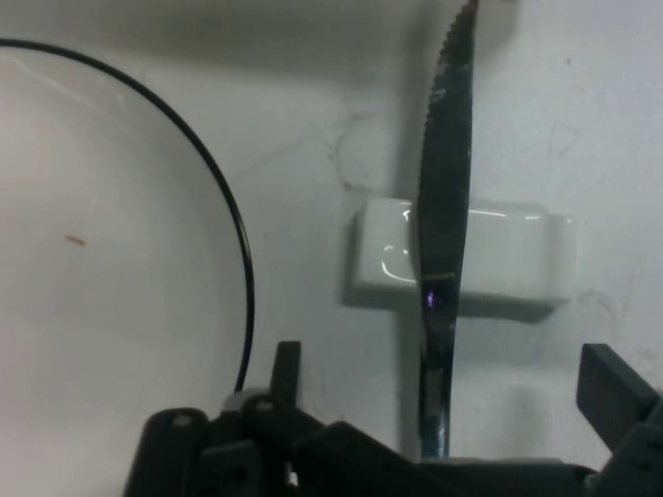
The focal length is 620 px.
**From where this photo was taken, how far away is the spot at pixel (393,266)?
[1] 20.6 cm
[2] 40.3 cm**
1

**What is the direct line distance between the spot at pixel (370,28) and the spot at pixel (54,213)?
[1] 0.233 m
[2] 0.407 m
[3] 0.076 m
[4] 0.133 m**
4

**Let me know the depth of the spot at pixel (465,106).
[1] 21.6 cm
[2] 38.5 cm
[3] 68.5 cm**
1

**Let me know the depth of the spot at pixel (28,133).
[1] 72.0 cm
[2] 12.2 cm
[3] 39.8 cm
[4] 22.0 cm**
4

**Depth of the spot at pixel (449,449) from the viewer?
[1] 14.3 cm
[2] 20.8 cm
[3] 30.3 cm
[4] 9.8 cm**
2

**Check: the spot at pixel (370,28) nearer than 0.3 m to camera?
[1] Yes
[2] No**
1

